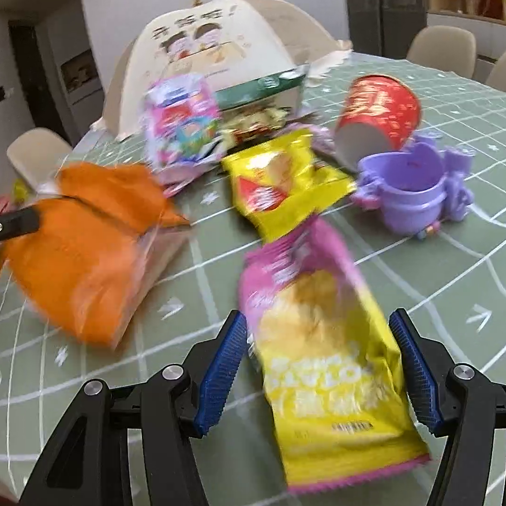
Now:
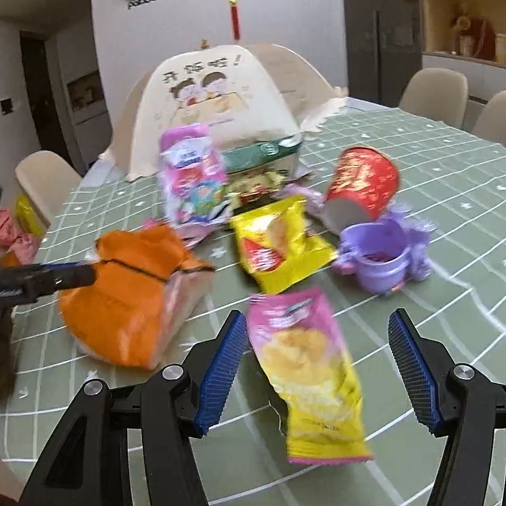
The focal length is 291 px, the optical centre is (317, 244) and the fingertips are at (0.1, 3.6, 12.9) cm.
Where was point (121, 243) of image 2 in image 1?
[86, 179]
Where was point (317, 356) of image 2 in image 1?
[335, 310]
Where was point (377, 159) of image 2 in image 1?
[395, 87]
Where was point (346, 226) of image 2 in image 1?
[363, 156]
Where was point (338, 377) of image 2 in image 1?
[364, 337]
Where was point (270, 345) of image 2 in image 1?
[270, 313]
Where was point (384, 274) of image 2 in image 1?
[417, 208]
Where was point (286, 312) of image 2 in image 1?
[291, 257]
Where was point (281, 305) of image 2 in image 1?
[284, 252]
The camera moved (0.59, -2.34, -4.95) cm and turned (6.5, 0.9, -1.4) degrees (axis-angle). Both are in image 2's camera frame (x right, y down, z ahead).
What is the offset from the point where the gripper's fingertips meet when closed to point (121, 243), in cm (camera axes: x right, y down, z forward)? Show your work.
In image 1: (86, 179)
Lens distortion: too large to triangulate
Depth ≈ 19.7 cm
Right of the camera ≈ -16.0 cm
Down from the camera ≈ -0.1 cm
From the fingertips = (right, down, depth) - fingertips = (-16.0, -0.1, 19.7) - (0.1, 3.6, 12.9) = (-16.1, -3.7, 6.8) cm
Is that point where the fingertips would close? no
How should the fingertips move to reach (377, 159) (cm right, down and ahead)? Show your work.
In image 1: (395, 87)
Lens distortion: too large to triangulate
Depth ≈ 29.2 cm
Right of the camera ≈ 6.3 cm
Down from the camera ≈ -8.9 cm
From the fingertips = (right, down, depth) - fingertips = (6.3, -8.9, 29.2) - (0.1, 3.6, 12.9) = (6.2, -12.5, 16.3) cm
Is that point where the fingertips would close? no
